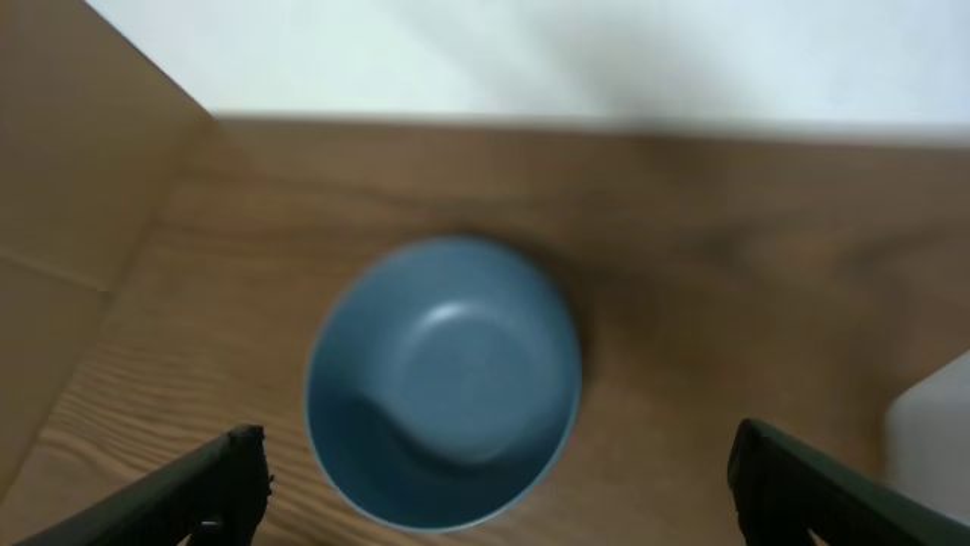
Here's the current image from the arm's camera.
Let me know the depth of the blue bowl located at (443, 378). Answer in centimeters. -> About 34.5 cm.
L/R offset to the blue bowl from the tips? Answer in centimeters. -> Left 3.2 cm.
